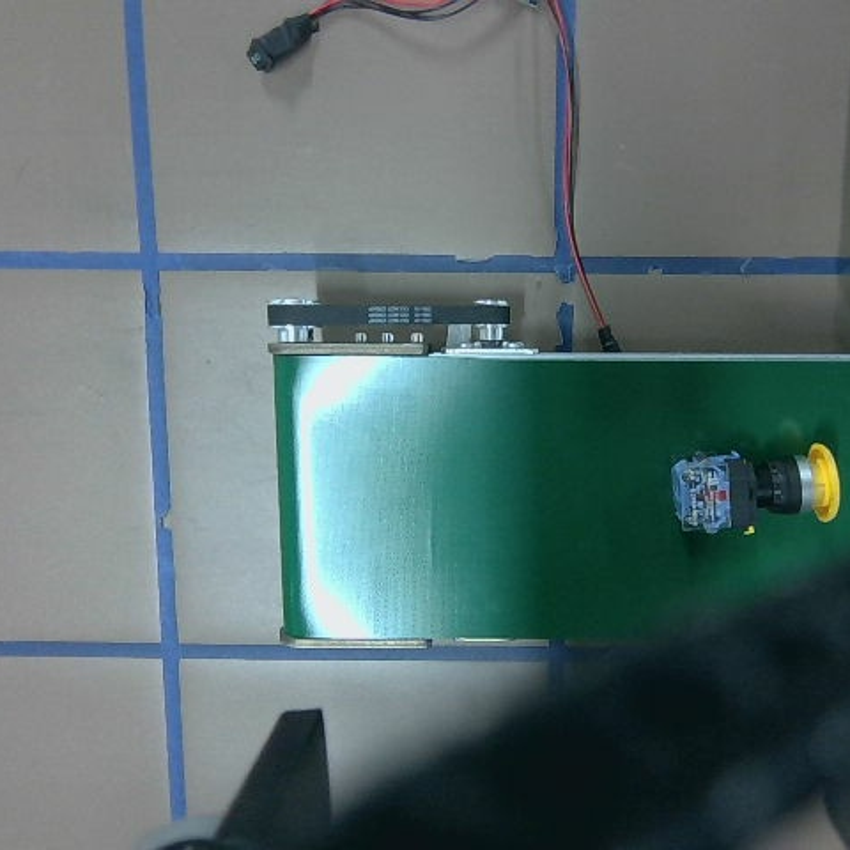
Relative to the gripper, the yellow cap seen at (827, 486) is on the right.
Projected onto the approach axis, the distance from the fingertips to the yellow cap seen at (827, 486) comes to 250 millimetres.
